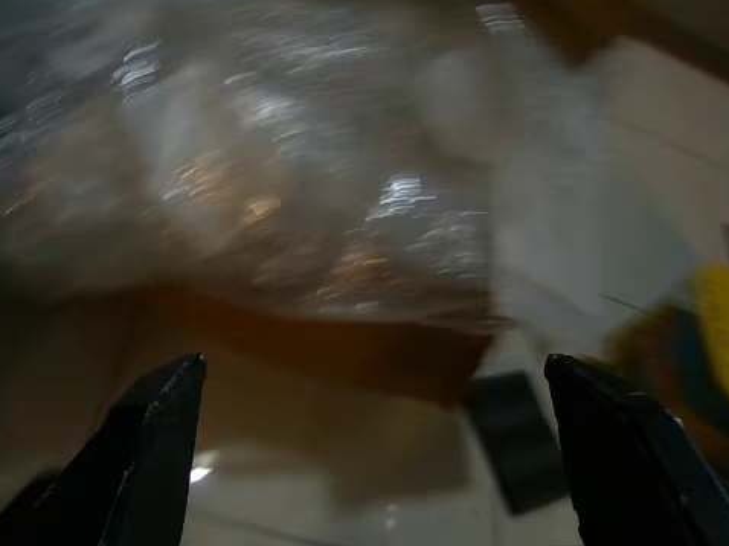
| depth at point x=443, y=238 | 54.9 cm |
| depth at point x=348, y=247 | 51.2 cm |
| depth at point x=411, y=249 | 53.9 cm |
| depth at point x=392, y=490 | 80.8 cm |
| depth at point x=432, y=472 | 84.0 cm |
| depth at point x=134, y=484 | 7.0 cm |
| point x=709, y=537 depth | 6.7 cm |
